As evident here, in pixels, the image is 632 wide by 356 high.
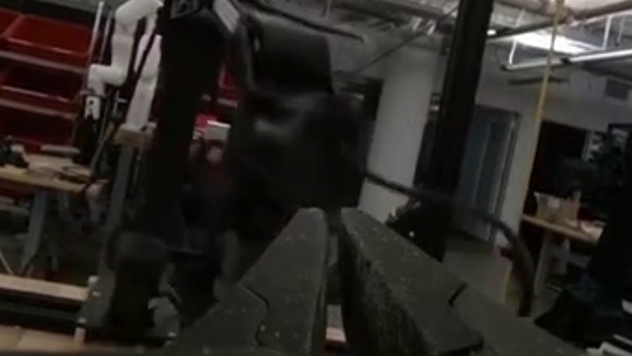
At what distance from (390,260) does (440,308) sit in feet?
0.046

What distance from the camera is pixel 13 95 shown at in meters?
3.362

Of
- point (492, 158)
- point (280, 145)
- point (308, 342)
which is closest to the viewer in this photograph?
point (308, 342)

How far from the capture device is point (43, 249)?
3.050m

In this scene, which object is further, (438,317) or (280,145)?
(280,145)

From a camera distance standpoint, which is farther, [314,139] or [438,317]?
[314,139]

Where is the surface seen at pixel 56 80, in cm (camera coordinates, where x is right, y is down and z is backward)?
(-153.4, -57.4, -343.3)

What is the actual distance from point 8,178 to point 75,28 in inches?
52.91

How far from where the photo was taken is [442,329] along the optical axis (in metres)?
0.066

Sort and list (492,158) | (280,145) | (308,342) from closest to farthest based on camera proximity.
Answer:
(308,342)
(280,145)
(492,158)

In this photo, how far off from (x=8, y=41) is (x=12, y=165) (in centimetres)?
112.6

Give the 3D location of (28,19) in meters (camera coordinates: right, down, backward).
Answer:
(-1.697, -0.934, -3.394)

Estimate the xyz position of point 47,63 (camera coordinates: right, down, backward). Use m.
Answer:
(-1.582, -0.669, -3.408)

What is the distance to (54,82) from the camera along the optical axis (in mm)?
3431

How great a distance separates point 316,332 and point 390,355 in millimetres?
13

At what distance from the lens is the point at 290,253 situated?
0.281 ft

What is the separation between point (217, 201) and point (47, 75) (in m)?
3.400

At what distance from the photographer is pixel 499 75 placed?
460.0cm

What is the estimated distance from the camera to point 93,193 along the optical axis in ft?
8.157

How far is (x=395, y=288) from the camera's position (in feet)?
0.247

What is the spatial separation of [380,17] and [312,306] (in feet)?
15.519

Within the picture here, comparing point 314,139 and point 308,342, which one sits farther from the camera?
point 314,139

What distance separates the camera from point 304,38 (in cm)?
45.0
